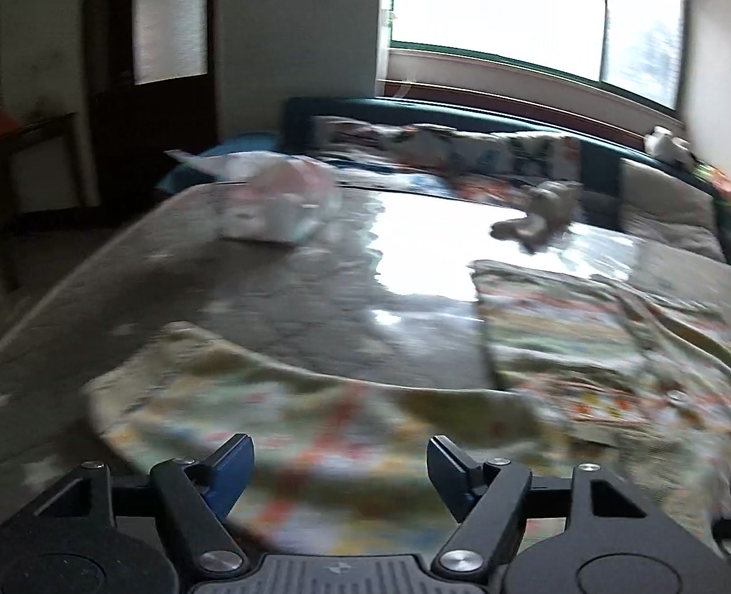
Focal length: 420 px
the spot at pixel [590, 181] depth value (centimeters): 157
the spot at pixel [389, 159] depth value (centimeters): 156
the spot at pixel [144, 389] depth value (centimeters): 21
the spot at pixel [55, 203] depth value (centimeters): 191
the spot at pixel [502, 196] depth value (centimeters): 146
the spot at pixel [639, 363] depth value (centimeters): 27
